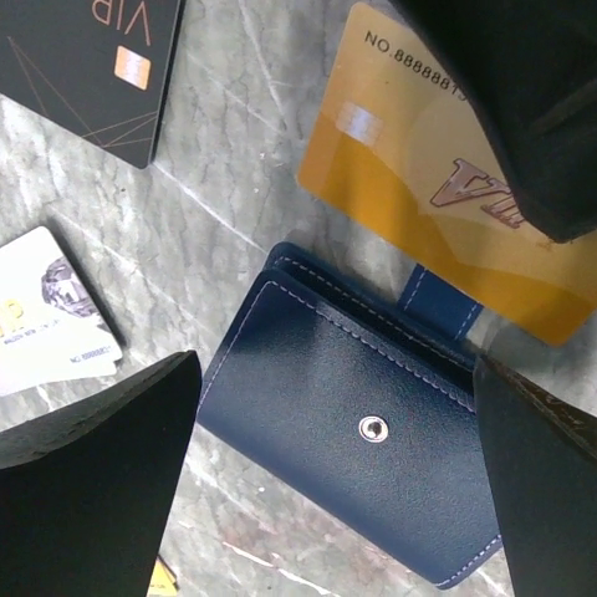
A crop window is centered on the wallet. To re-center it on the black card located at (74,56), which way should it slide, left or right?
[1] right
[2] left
[2]
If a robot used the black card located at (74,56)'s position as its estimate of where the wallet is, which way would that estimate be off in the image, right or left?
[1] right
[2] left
[2]
